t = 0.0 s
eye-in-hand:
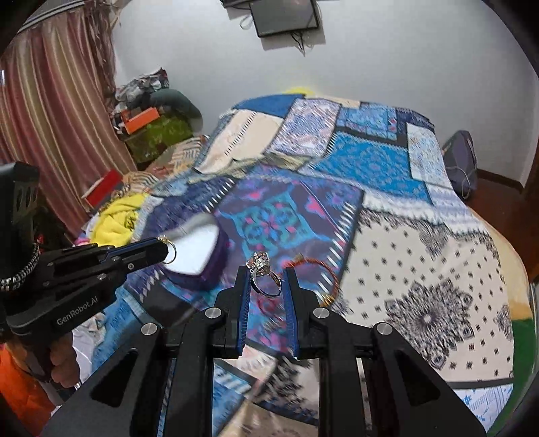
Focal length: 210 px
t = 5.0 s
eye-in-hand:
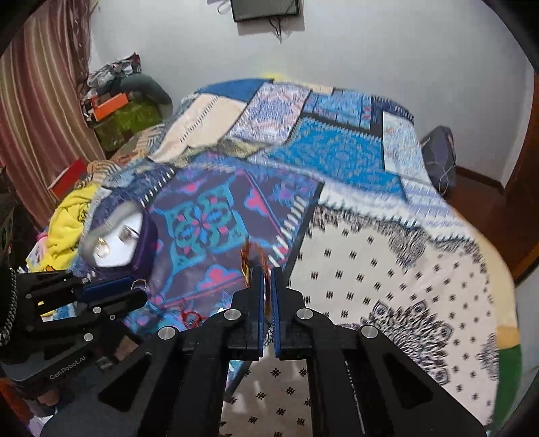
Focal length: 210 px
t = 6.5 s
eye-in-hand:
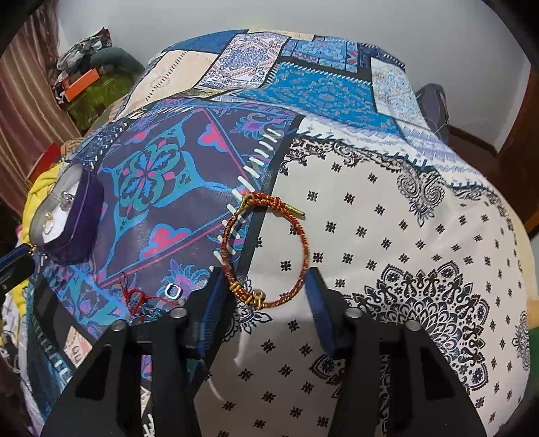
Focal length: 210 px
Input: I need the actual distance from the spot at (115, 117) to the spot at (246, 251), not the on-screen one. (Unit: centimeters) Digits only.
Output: 50.7
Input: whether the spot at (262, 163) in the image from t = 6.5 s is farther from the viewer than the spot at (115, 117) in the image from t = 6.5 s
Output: no
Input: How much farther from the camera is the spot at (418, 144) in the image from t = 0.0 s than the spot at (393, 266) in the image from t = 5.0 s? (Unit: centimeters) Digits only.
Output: 27.8
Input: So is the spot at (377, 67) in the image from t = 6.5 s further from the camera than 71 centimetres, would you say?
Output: no
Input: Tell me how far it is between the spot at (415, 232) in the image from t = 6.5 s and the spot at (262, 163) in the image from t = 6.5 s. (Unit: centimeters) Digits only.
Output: 11.4
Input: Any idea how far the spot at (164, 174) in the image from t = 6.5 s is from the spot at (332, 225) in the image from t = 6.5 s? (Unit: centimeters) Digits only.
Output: 12.6
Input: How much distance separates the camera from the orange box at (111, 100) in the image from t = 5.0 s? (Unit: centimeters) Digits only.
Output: 98.2
